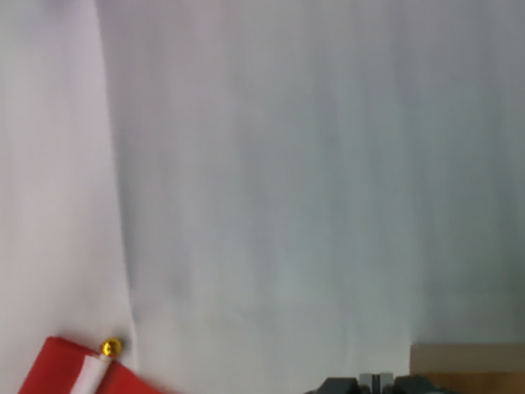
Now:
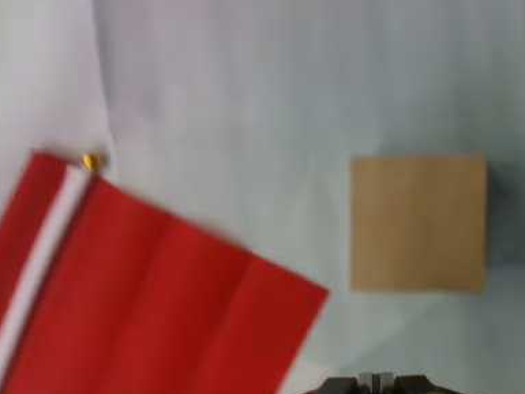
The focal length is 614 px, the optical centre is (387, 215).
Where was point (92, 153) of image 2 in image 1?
[111, 339]
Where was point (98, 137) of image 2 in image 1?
[119, 323]
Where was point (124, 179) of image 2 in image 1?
[145, 365]
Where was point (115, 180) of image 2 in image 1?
[134, 367]
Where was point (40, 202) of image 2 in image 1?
[51, 393]
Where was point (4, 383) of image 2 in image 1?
out of view
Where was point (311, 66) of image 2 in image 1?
[352, 244]
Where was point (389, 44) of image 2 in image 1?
[435, 221]
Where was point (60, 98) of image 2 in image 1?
[79, 278]
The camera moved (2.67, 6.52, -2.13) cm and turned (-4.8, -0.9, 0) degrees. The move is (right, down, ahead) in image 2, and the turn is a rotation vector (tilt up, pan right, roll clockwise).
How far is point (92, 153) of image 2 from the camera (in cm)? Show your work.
Same point in image 1: (111, 339)
Lens distortion: small
With the camera's turn undone = (111, 339) rotated by (4.8, 0.9, 0) degrees = (126, 286)
Parallax in y = 286 - 153 = 133 px
Pixels from centre = 286 - 215 = 71 px
Depth = (focal length * move down - pixels from centre * move ahead) / parallax = (614 * 6.52 - 71 * (-2.13)) / 133 = (4003.28 - (-151.23)) / 133 = 4154.51 / 133 = 31.2 cm
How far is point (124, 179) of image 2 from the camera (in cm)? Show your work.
Same point in image 1: (145, 365)
Lens distortion: small
With the camera's turn undone = (145, 365) rotated by (4.8, 0.9, 0) degrees = (160, 311)
Parallax in y = 311 - 179 = 132 px
Pixels from centre = 311 - 215 = 96 px
Depth = (focal length * move down - pixels from centre * move ahead) / parallax = (614 * 6.52 - 96 * (-2.13)) / 132 = (4003.28 - (-204.48)) / 132 = 4207.76 / 132 = 31.9 cm
